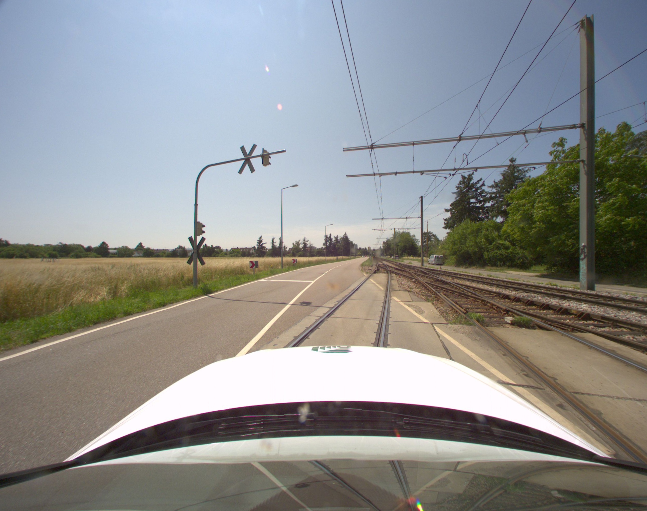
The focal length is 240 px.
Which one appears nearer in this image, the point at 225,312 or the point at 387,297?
the point at 225,312

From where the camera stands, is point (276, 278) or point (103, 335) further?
point (276, 278)

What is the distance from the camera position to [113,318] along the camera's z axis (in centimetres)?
568

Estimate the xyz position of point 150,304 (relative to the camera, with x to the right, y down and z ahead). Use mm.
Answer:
(-5266, 1482, 7162)

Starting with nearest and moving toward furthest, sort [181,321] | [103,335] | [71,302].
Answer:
[103,335] → [181,321] → [71,302]

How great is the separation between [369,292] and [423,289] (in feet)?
11.9

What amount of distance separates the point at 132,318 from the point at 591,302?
1411 centimetres

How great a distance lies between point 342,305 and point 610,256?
20.9 m

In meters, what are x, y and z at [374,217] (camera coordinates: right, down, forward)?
(7.35, -5.68, 38.57)

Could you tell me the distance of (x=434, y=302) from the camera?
8.79 metres

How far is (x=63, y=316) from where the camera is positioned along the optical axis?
5.91 meters

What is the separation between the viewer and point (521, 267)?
27.5 metres

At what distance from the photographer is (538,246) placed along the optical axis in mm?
22241

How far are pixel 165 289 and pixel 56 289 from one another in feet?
12.1

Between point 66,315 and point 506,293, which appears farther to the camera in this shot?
point 506,293

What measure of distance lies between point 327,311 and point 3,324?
7.08 m

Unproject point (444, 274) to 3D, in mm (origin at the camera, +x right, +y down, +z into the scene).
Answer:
(9833, 1726, 20382)

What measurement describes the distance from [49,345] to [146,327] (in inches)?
55.4

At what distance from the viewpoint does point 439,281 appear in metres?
15.6

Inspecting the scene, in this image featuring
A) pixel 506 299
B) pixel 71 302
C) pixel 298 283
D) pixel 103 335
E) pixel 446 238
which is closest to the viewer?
pixel 103 335

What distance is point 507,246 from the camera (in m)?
29.0

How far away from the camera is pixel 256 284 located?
12992 millimetres

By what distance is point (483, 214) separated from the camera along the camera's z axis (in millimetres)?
57985
